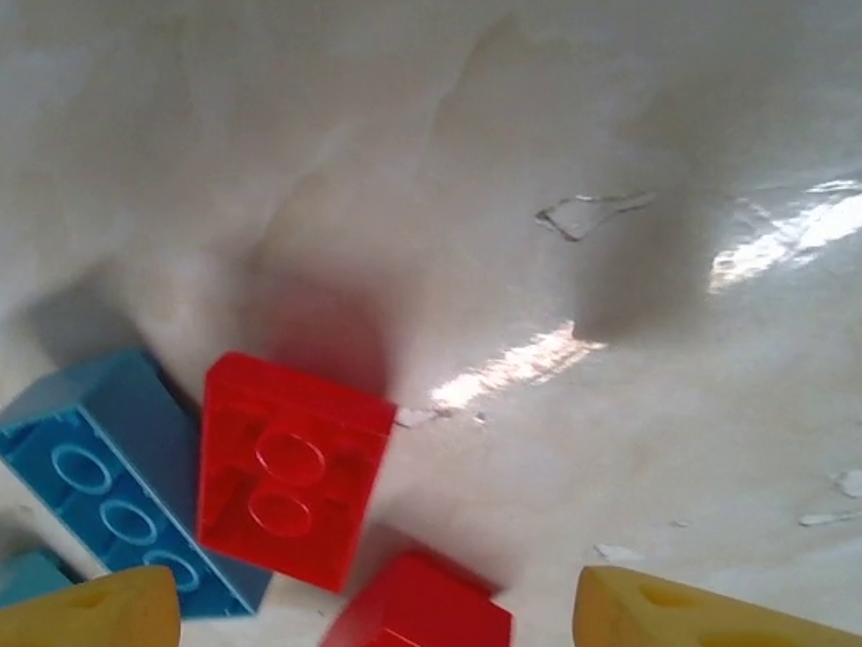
If the frame stays fixed, which way must the picture move to put the red lego near (294, 444) in the centre, left or right? Answer: right
If a detector's box slid from the red lego near (294, 444) onto the long blue lego near (97, 437) by mistake, did it slide right or left? Answer: left
